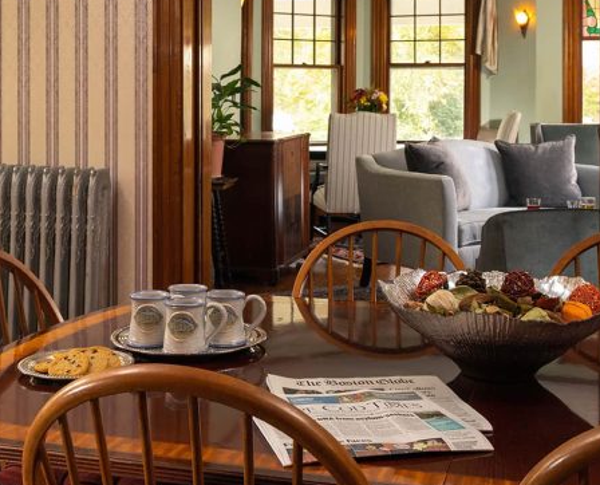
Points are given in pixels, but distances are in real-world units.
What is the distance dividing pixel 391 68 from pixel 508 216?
6345 mm

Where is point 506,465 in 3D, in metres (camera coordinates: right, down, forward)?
(0.26, 0.28, 1.34)

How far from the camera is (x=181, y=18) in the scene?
13.4 ft

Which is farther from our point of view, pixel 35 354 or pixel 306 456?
pixel 35 354

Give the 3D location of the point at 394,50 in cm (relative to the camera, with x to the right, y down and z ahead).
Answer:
(96, -195, 1103)

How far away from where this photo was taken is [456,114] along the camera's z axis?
10.9m

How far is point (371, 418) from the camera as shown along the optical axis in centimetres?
151

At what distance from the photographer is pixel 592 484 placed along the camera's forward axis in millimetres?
1270

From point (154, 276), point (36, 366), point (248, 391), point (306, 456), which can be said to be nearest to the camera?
point (248, 391)

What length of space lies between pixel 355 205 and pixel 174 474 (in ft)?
25.4

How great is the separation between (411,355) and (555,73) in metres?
8.62

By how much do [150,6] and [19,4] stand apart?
1.94ft

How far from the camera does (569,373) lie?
183cm

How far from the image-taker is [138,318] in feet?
6.15

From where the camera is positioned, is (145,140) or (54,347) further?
(145,140)

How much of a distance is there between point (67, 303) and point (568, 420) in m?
2.95

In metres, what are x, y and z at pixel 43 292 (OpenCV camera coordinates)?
(-0.57, 0.11, 2.38)

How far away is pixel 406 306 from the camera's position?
1.79 meters

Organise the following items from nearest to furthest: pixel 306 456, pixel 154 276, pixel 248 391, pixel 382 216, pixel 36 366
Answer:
pixel 248 391 < pixel 306 456 < pixel 36 366 < pixel 154 276 < pixel 382 216

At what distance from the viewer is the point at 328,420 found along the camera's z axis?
150 cm

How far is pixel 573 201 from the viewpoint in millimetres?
6977

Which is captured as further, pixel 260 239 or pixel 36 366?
pixel 260 239

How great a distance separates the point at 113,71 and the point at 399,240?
5.94ft
